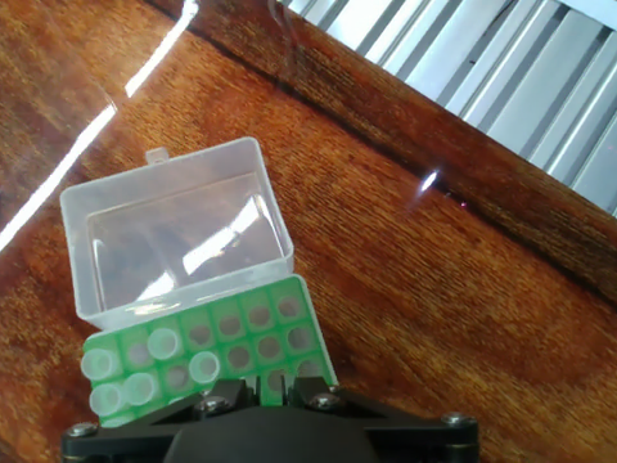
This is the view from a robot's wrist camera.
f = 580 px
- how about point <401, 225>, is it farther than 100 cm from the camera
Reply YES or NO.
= NO
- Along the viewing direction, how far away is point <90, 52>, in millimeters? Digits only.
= 483
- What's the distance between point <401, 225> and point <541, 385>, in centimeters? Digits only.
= 15.7
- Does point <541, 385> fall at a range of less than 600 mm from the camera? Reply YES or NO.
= YES
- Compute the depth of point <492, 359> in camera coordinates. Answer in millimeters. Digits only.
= 447
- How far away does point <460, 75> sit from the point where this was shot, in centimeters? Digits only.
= 49.5
